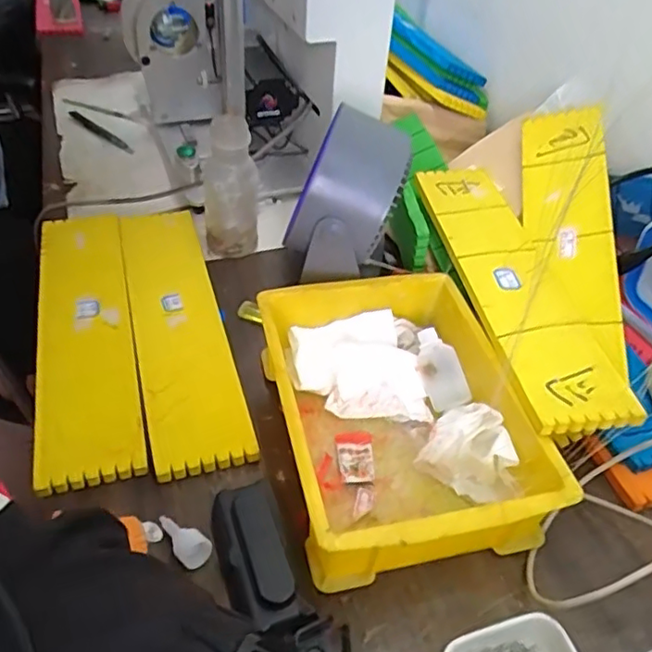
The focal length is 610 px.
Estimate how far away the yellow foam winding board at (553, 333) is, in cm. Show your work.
Edges: (467, 170), (602, 428)
Physical size ≈ 26.6 cm
Apparent size = √((602 - 467)² + (428 - 170)²) = 291 px
Depth = focal length · physical size / apparent size = 610 · 26.6 / 291 = 55.8 cm
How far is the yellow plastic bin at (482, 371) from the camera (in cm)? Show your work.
Edges: (384, 276), (448, 557)
Physical size ≈ 22.6 cm
Apparent size = √((448 - 384)² + (557 - 276)²) = 288 px
Depth = focal length · physical size / apparent size = 610 · 22.6 / 288 = 47.9 cm
